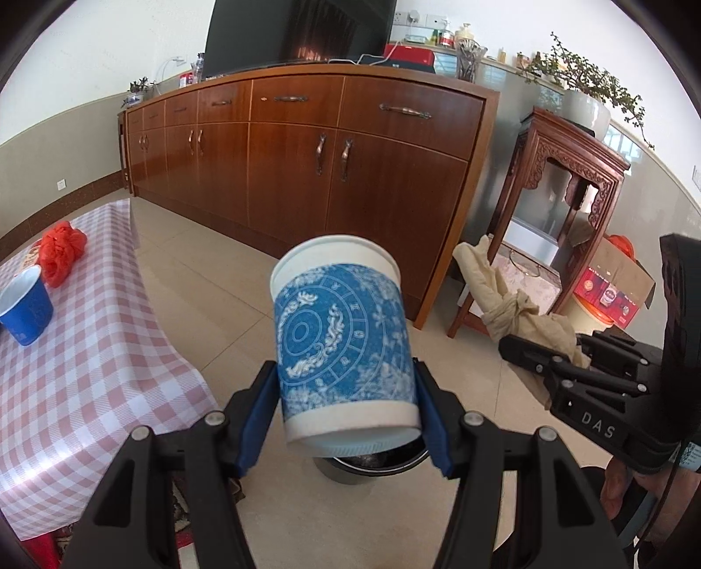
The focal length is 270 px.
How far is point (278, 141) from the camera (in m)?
0.78
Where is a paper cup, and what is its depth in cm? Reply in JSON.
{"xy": [344, 356], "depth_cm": 9.2}
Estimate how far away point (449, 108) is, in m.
0.50
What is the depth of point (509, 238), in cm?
77.7
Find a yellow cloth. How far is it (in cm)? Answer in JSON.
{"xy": [509, 313], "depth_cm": 15.8}
